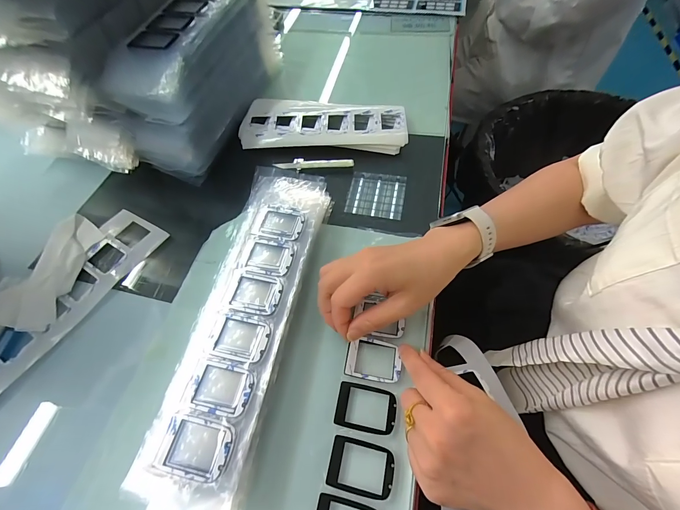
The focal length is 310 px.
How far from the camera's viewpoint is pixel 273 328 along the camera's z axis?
0.266 meters

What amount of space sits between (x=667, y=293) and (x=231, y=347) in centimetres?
30.6

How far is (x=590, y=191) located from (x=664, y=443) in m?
0.226

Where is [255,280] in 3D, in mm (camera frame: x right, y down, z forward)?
(-81, 25, 291)

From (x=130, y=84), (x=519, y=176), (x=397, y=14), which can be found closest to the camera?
(x=130, y=84)

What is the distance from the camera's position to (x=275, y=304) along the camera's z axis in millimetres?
277

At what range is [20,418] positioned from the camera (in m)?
0.286

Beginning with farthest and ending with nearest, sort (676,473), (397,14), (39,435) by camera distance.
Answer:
1. (397,14)
2. (39,435)
3. (676,473)

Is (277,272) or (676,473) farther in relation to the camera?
(277,272)

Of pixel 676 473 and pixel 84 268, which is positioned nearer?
pixel 676 473

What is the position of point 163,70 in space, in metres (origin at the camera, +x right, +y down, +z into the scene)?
(-0.188, -0.196, 0.327)

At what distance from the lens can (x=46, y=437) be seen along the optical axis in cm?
28.0

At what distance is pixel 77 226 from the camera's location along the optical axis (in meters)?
0.395

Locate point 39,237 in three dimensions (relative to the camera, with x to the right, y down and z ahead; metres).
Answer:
(-0.481, -0.029, 0.491)

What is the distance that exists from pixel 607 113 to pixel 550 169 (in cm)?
74.9

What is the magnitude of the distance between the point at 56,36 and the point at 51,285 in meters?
0.259

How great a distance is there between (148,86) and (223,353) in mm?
295

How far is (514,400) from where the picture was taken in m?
0.316

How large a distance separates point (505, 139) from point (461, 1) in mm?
369

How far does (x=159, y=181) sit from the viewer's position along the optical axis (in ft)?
1.496

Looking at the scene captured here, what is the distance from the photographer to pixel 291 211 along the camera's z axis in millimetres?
331

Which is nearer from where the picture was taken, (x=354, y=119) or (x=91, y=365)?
(x=91, y=365)

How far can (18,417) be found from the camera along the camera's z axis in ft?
0.941
